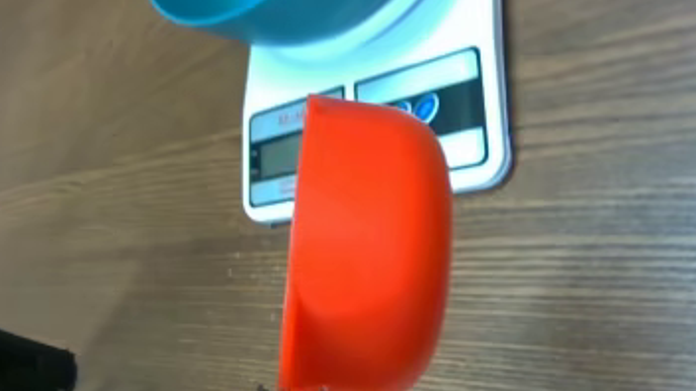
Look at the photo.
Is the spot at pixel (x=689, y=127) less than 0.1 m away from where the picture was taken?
no
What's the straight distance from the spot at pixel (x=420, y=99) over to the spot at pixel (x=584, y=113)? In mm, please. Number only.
72
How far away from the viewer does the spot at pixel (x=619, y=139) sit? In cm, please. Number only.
26.6
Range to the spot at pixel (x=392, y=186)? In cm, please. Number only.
11.1
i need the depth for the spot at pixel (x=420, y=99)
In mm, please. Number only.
305
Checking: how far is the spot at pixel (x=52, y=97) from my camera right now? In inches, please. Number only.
22.8
